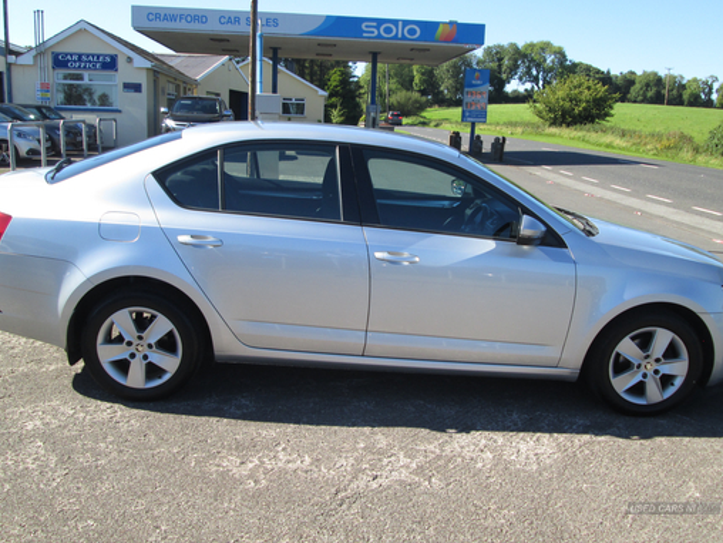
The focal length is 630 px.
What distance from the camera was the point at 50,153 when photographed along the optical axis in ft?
63.8

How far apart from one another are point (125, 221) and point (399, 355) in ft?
5.84

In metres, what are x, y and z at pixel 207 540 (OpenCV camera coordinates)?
(-0.64, 1.12, 2.66)

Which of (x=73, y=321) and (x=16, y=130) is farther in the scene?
(x=16, y=130)

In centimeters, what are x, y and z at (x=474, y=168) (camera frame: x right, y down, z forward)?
(71, -64, 392)

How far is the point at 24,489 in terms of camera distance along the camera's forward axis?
297 centimetres

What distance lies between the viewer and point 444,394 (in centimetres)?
419

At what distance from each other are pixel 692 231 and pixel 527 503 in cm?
1033

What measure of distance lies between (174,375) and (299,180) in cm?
142

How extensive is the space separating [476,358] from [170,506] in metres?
1.89

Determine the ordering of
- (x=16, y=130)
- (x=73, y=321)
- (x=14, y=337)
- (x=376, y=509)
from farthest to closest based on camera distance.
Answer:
(x=16, y=130) → (x=14, y=337) → (x=73, y=321) → (x=376, y=509)

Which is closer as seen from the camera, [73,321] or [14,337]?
[73,321]

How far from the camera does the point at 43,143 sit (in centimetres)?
1501

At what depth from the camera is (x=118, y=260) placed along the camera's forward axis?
11.9ft

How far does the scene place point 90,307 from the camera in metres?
3.77

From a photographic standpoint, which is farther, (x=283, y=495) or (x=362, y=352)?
(x=362, y=352)

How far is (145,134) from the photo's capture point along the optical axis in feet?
88.4

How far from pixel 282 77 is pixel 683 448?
168ft

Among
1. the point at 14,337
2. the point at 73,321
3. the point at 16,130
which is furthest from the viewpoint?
the point at 16,130

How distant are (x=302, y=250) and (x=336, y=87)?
6411 cm

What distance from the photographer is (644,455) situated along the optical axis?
11.5 feet

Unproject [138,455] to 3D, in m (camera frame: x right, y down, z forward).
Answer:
(-1.14, 0.94, 3.29)

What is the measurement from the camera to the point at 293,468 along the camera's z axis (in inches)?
127
